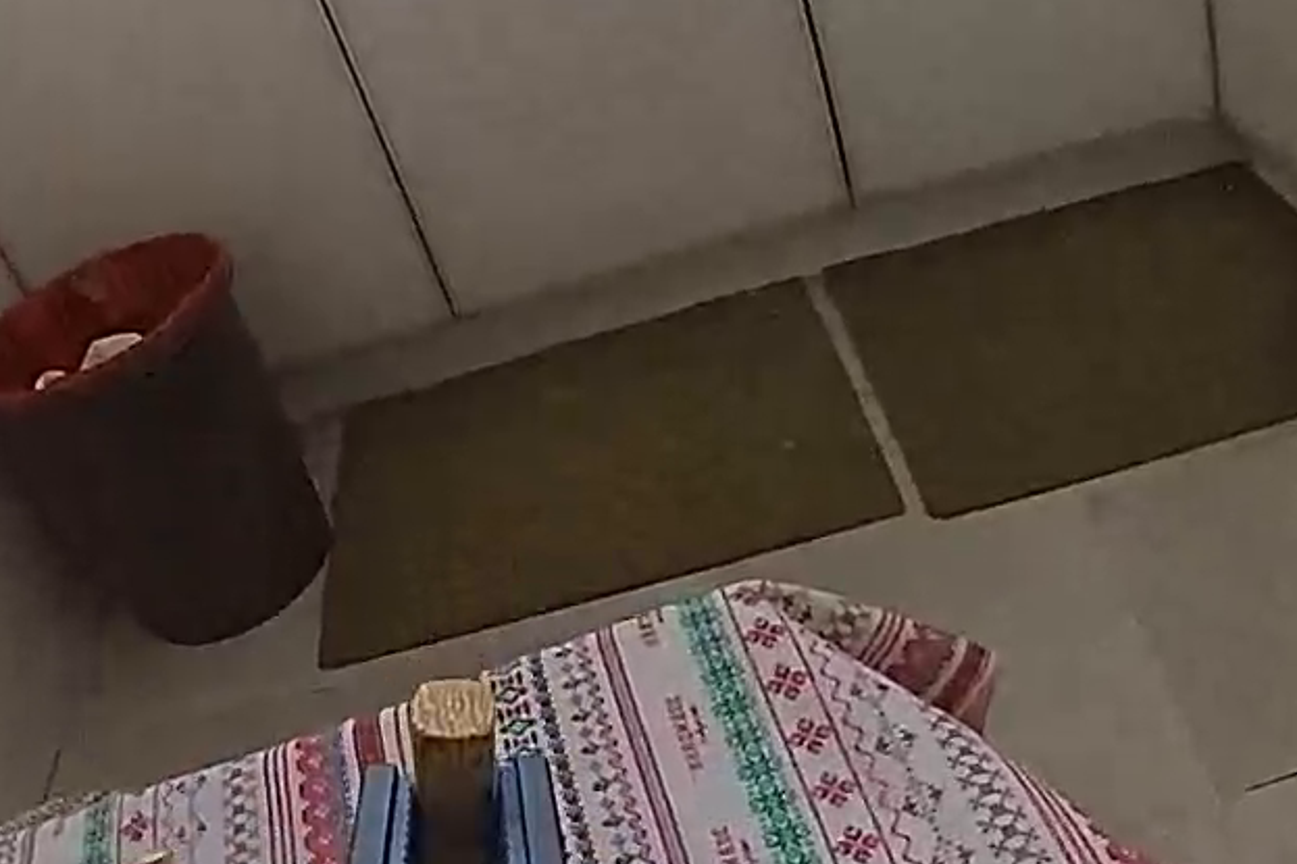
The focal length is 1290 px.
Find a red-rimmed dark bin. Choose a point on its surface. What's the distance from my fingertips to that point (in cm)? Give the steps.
Where the fingertips would meet: pixel (467, 848), depth: about 12.9 cm
Red-rimmed dark bin: pixel (161, 465), depth: about 103.3 cm
Ahead = object depth - fingertip depth = 103.3 - 12.9 = 90.4 cm
Right of the fingertips: about -24.3 cm
Down from the fingertips: about -6.0 cm
Total distance = sqrt(ahead^2 + right^2 + down^2) = sqrt(90.4^2 + (-24.3)^2 + (-6.0)^2) = 93.8 cm
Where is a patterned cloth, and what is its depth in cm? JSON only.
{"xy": [773, 767], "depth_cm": 51.0}
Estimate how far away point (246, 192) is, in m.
1.177
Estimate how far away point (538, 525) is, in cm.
112.0
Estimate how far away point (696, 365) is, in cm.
121.5
